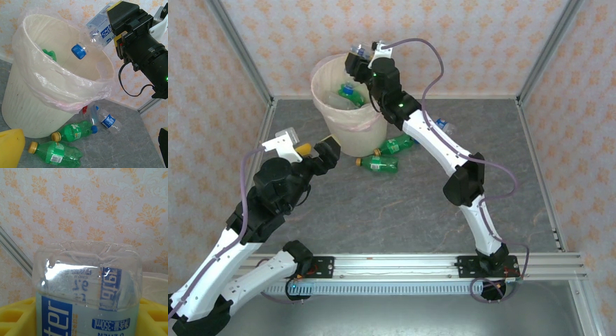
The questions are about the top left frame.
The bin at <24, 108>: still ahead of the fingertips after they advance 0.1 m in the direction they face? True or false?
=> true
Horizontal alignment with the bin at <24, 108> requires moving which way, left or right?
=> left
